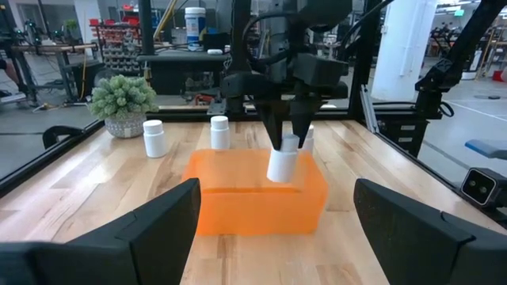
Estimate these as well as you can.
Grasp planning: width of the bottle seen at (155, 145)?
42 millimeters
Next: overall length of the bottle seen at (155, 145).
79 millimeters
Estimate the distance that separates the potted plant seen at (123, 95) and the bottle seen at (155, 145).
162 millimeters
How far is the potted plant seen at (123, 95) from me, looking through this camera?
604 millimeters
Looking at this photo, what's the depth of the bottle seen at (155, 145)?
551 millimeters
